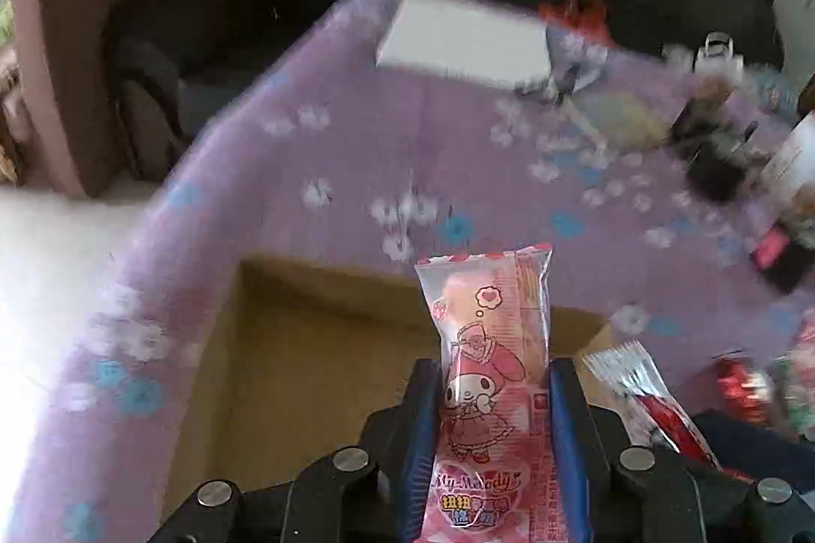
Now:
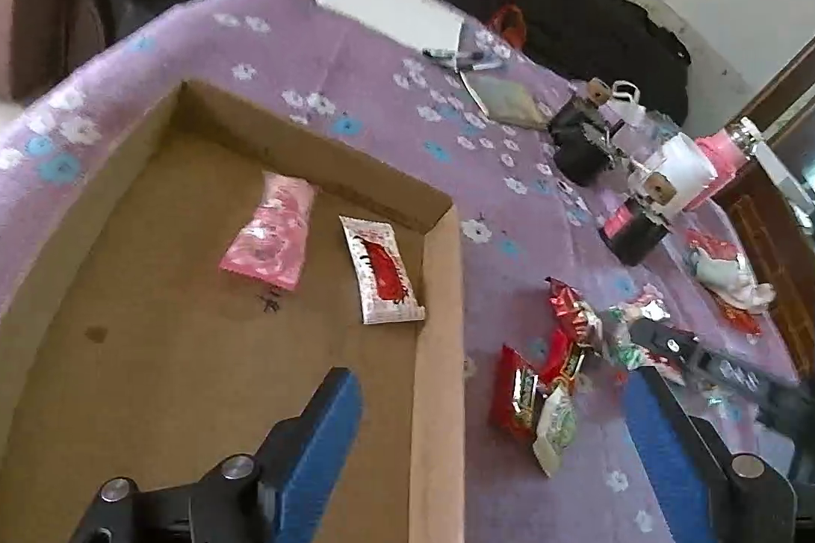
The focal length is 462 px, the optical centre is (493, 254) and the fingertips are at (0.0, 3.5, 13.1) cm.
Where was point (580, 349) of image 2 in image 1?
[756, 433]
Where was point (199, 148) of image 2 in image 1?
[291, 320]
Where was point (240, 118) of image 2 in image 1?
[324, 285]
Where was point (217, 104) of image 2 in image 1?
[291, 277]
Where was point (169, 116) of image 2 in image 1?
[241, 304]
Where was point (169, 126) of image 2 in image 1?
[246, 311]
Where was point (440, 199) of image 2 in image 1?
[590, 320]
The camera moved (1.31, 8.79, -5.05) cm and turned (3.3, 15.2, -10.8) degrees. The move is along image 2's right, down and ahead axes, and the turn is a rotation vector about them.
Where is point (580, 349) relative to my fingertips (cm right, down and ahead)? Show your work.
In image 1: (756, 433)
Lens distortion: too large to triangulate
Depth ≈ 33.2 cm
Right of the camera ≈ 6.4 cm
Down from the camera ≈ 7.0 cm
From the fingertips = (right, down, depth) - fingertips = (6.4, 7.0, 33.2) - (0.0, 3.5, 13.1) = (6.4, 3.5, 20.1) cm
Is that point where the fingertips would close? no
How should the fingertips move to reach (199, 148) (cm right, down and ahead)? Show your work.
In image 1: (291, 320)
Lens distortion: too large to triangulate
Depth ≈ 23.5 cm
Right of the camera ≈ -17.9 cm
Down from the camera ≈ -6.5 cm
From the fingertips = (right, down, depth) - fingertips = (-17.9, -6.5, 23.5) - (0.0, 3.5, 13.1) = (-17.9, -10.0, 10.4) cm
Is that point where the fingertips would close? no
